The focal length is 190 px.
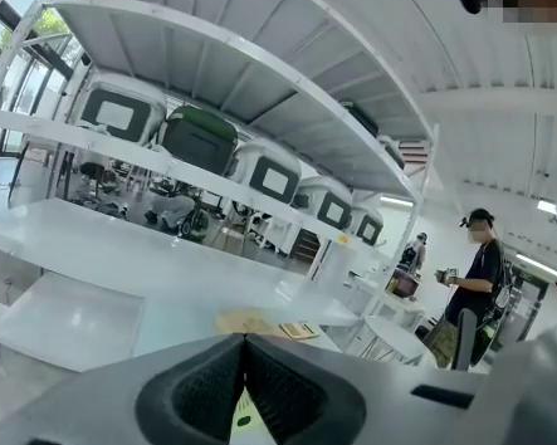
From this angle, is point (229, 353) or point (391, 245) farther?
point (391, 245)

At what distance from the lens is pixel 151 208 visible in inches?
83.74

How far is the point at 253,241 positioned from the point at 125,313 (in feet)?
11.914

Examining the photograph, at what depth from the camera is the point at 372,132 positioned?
0.955 meters

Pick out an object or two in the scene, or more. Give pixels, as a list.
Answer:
- person (482,282)

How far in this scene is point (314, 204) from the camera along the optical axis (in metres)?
0.933

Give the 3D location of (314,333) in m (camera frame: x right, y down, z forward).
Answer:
(0.141, 0.387, 0.608)

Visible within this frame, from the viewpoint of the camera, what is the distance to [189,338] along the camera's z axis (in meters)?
0.363

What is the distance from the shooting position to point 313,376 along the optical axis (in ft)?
0.202

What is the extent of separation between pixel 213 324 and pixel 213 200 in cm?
544.8

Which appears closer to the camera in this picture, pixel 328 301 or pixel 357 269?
pixel 328 301

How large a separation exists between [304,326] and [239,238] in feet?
7.818

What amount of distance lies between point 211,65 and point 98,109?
450mm

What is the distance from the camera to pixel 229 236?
2.716m

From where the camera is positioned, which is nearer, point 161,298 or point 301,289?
point 161,298

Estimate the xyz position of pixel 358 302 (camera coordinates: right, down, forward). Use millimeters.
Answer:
(890, 836, 1911)

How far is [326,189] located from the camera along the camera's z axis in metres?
0.929

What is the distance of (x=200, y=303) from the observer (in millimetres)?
525
